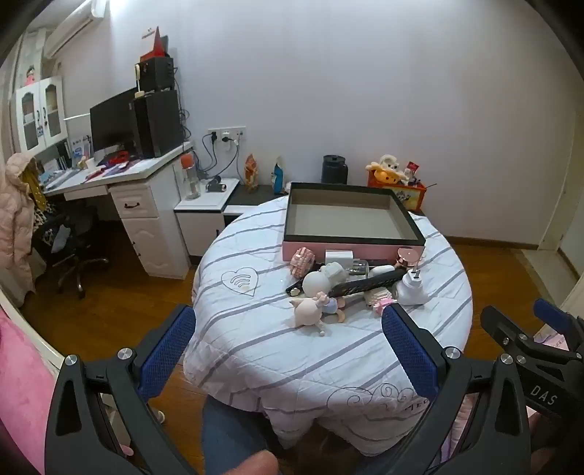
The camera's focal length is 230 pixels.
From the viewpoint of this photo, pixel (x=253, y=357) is 27 centimeters away.
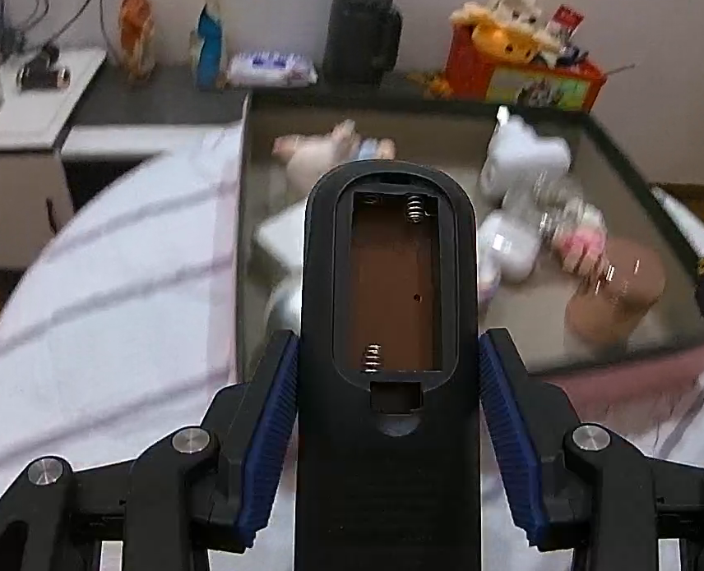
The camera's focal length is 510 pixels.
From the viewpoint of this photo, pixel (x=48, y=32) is 94 centimeters away.
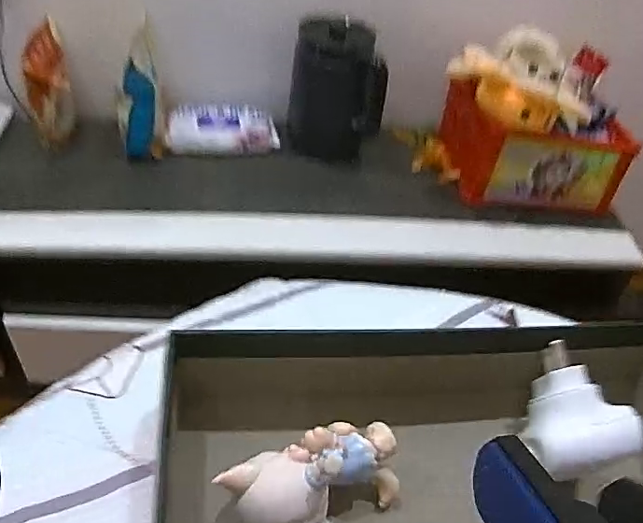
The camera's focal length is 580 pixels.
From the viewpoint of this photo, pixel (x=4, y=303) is 84 centimeters away.
